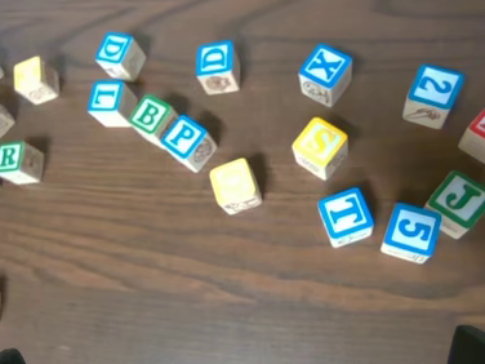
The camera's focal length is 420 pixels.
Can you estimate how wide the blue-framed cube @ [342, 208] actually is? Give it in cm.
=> Looks like 3.1 cm.
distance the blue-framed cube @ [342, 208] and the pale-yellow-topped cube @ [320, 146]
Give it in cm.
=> Somewhere around 5.0 cm.
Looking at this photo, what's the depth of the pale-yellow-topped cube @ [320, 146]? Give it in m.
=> The depth is 0.304 m.
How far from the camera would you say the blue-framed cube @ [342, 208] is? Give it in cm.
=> Close to 28.7 cm.
